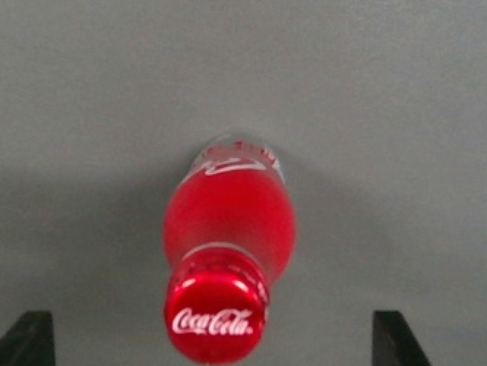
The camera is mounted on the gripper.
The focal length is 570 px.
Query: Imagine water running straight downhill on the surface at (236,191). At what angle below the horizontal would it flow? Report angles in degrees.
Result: 80°
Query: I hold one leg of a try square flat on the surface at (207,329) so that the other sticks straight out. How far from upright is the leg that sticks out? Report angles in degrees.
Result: 1°
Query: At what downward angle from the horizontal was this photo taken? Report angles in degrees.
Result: 79°
